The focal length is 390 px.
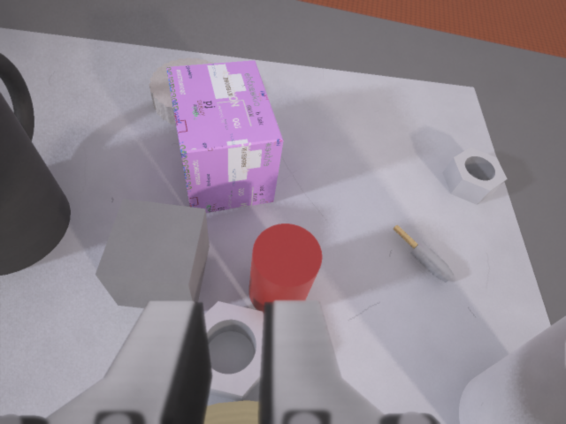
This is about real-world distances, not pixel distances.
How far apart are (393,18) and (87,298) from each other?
1.98m

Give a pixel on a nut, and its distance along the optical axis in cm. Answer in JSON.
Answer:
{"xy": [244, 326], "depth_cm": 19.1}

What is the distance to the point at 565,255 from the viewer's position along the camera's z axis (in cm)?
25.4

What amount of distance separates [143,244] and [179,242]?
0.02 meters

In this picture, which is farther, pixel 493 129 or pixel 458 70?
pixel 458 70

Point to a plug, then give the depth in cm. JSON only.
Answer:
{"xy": [427, 257], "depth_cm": 23.0}

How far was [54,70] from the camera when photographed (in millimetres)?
293

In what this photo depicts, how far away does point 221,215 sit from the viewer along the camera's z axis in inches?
9.49

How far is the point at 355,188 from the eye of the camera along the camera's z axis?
0.866 ft

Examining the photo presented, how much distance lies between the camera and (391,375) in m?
0.20

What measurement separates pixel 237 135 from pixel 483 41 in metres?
0.31

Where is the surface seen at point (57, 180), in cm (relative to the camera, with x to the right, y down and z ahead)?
(-13.9, -1.9, 24.2)

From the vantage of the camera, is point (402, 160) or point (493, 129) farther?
point (493, 129)

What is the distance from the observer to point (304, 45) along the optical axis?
0.34 metres

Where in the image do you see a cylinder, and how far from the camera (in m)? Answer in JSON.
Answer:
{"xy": [283, 264], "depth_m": 0.177}

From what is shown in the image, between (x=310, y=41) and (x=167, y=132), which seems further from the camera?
(x=310, y=41)

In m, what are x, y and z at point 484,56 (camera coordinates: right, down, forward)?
(0.187, -0.144, 0.365)

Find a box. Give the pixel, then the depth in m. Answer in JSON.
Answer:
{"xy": [225, 134], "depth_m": 0.199}

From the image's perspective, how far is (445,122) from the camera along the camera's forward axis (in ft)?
1.01

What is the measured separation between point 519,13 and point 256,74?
2.32 metres

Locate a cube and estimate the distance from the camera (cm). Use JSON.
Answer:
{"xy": [155, 253], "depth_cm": 17.9}

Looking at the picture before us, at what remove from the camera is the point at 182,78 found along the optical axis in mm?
218
